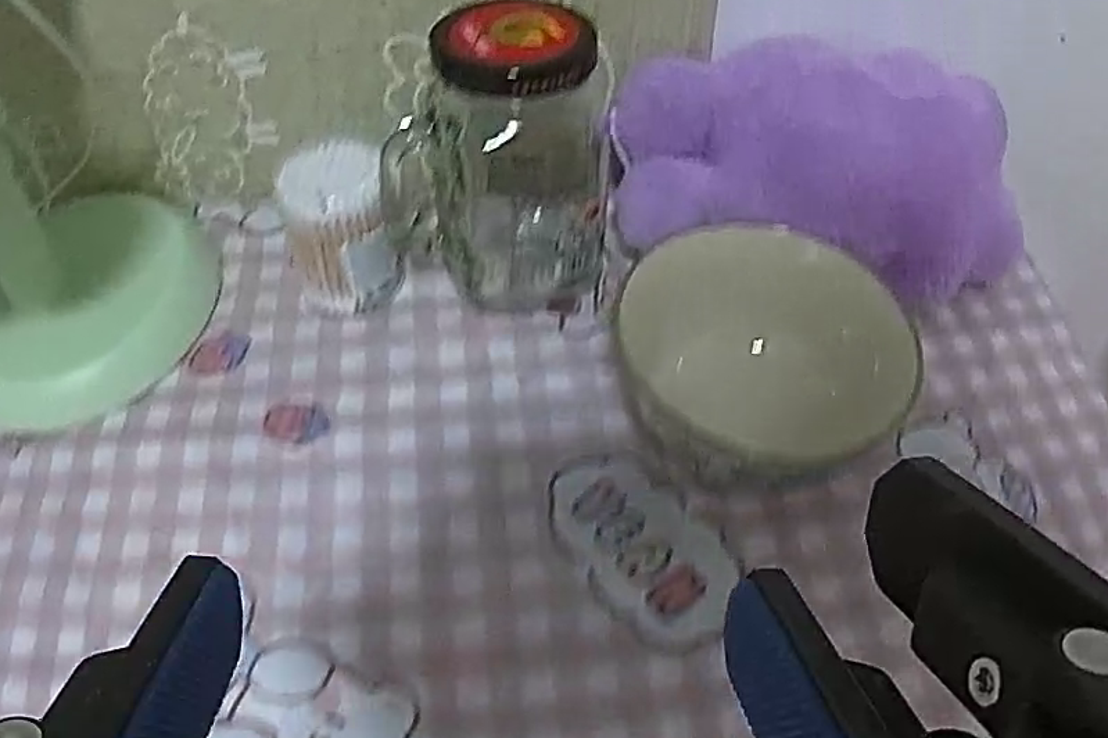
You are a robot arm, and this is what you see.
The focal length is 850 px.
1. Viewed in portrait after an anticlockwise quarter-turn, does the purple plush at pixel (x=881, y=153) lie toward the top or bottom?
top
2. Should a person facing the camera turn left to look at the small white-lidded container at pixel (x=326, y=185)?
no
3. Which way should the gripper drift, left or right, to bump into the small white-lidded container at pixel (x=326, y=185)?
left
